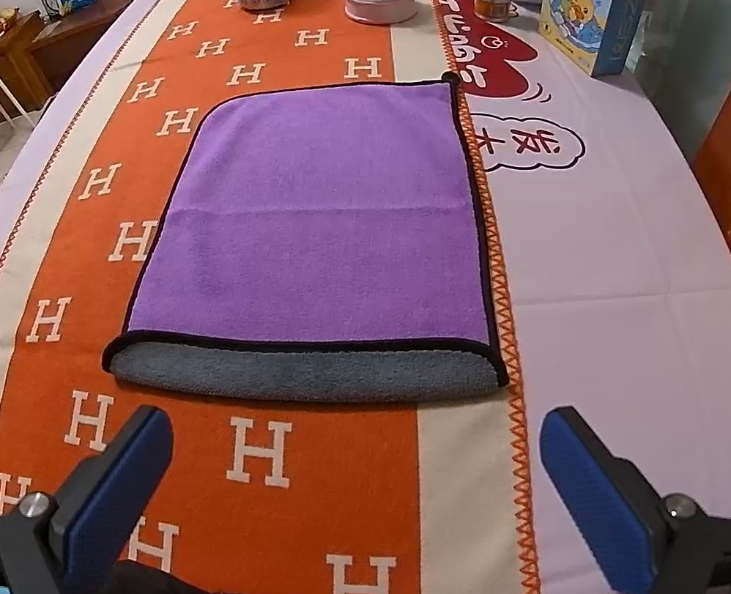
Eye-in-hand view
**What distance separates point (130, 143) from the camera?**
about 466 mm

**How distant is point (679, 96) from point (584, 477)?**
about 758 mm

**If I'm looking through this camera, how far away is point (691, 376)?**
about 294 mm

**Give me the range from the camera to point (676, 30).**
about 536 mm

